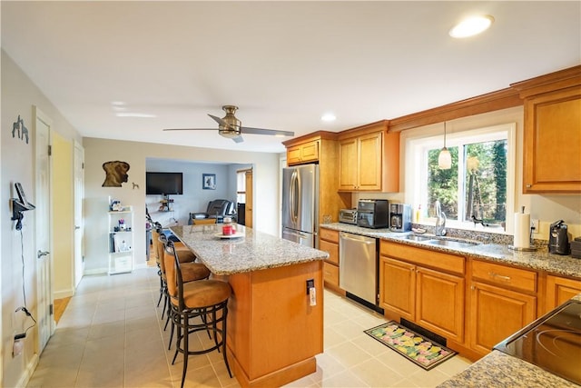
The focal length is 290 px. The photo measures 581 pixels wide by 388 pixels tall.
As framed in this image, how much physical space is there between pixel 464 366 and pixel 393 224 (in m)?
1.63

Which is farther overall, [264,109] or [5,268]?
[264,109]

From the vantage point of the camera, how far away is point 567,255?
2174 mm

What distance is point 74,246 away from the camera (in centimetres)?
398

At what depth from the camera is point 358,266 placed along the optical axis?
3459 mm

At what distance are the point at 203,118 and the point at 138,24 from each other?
1.96 metres

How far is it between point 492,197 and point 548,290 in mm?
1225

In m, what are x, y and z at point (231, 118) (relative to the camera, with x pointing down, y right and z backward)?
(-0.75, -0.59, -2.85)

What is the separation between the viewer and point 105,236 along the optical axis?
4.83 metres

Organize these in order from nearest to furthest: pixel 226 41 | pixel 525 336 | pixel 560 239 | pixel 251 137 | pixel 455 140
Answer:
pixel 525 336, pixel 226 41, pixel 560 239, pixel 455 140, pixel 251 137

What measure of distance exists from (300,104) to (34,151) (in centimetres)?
229

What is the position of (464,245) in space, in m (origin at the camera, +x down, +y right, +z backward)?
(0.49, 1.64, -2.69)

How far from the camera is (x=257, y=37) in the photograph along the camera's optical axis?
163cm

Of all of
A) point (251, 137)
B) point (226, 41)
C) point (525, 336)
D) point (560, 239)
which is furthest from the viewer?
point (251, 137)

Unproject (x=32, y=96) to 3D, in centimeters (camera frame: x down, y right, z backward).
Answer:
(-78, -208, -230)

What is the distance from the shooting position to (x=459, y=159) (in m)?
3.19

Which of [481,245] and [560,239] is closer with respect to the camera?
[560,239]

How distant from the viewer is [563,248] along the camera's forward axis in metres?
2.19

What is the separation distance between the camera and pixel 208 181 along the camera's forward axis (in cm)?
927

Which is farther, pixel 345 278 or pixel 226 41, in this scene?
pixel 345 278

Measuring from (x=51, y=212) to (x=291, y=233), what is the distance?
304 cm

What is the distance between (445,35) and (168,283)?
2.48 m

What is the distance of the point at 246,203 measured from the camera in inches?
294
